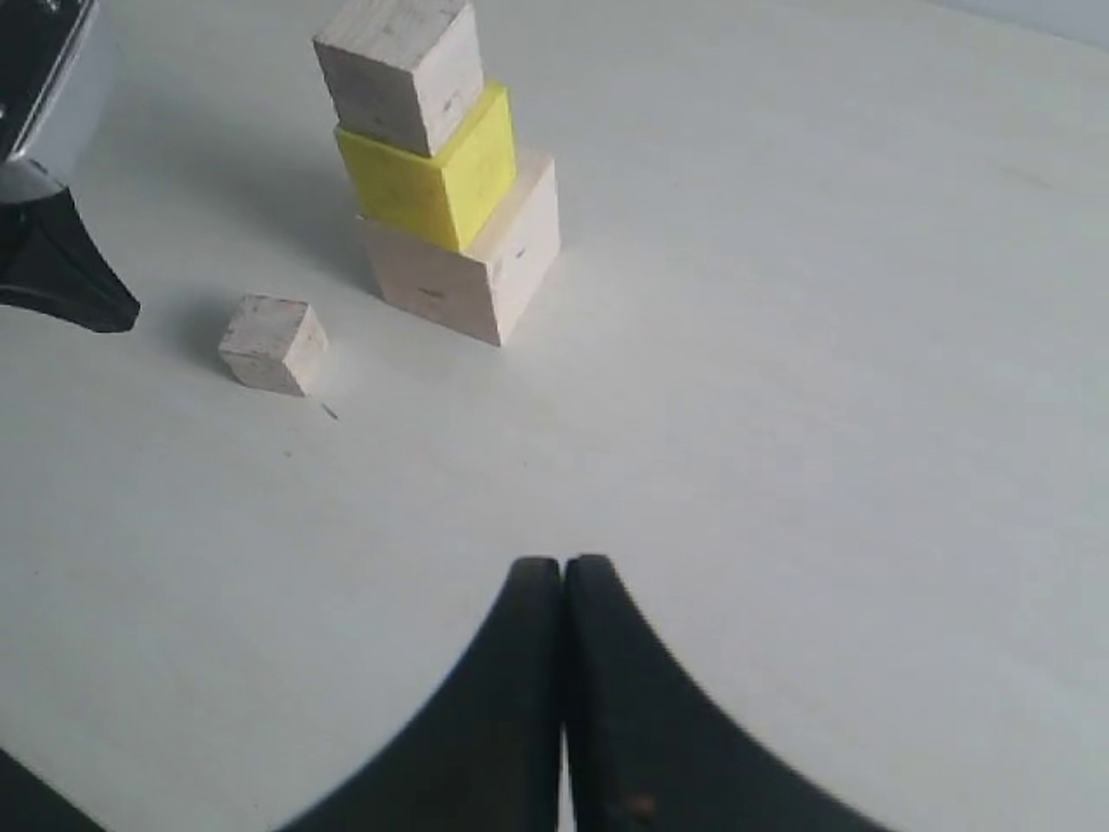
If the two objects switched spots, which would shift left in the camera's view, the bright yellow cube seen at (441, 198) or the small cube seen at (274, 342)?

the bright yellow cube

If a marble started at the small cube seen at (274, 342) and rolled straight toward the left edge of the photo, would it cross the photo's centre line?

no

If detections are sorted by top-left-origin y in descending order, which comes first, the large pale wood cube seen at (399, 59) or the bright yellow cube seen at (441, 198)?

the bright yellow cube

